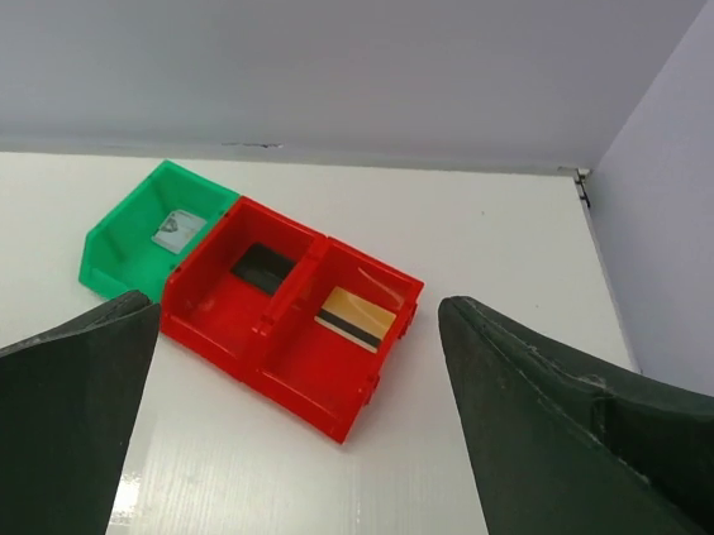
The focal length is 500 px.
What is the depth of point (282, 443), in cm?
51.1
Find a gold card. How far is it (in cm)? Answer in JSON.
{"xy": [357, 316], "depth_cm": 58.4}
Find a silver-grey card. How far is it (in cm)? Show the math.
Location: (179, 229)
Edges: (165, 248), (191, 214)
Apparent size = √((191 − 165)² + (248 − 214)²) = 43 px
True size ≈ 5.9 cm
Depth = focal length × true size ÷ apparent size = 500 × 5.9 ÷ 43 = 68.6 cm
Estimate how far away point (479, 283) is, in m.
0.639
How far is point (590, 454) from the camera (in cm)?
7.1
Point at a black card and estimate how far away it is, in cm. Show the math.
Location: (265, 267)
Edges: (251, 284), (273, 251)
Apparent size = √((273 − 251)² + (284 − 251)²) = 40 px
True size ≈ 5.1 cm
Depth = focal length × true size ÷ apparent size = 500 × 5.1 ÷ 40 = 63.8 cm
